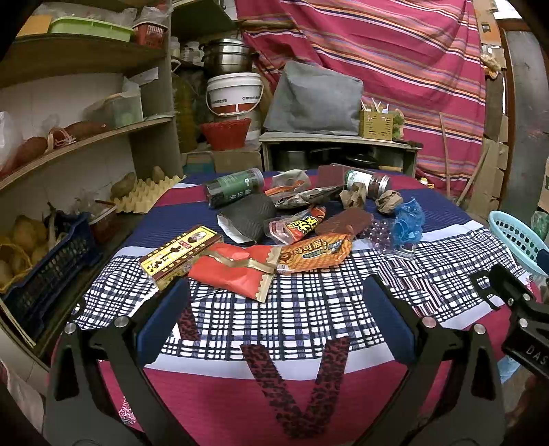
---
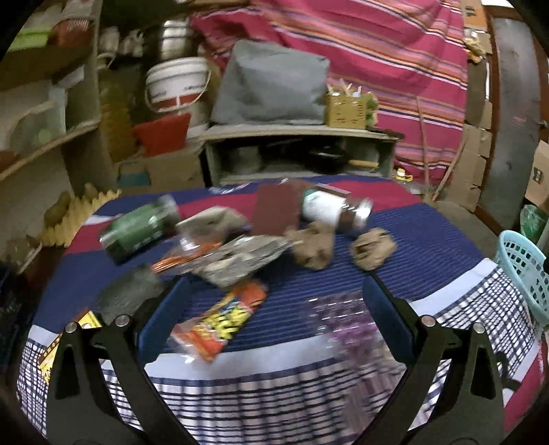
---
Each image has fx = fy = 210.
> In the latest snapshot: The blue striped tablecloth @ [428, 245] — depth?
247 mm.
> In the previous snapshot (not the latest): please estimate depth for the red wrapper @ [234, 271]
229 mm.
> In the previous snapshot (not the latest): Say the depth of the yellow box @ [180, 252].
266 mm.
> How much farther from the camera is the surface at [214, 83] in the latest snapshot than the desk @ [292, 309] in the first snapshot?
603 mm.
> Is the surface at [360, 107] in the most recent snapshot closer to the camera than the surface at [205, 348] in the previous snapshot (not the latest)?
No.
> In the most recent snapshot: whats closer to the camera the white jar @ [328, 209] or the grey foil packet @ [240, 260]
The grey foil packet.
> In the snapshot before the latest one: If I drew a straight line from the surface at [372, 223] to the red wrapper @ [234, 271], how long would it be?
233 mm.
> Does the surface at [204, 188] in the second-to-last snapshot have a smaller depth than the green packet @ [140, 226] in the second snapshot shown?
No.
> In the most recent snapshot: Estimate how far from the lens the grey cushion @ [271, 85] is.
680 mm.
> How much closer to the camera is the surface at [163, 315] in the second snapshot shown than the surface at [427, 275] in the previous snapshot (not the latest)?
140 mm.
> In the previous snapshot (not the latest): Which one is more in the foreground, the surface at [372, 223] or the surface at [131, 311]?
The surface at [131, 311].
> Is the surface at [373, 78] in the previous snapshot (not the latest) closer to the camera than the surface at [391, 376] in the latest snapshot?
No.
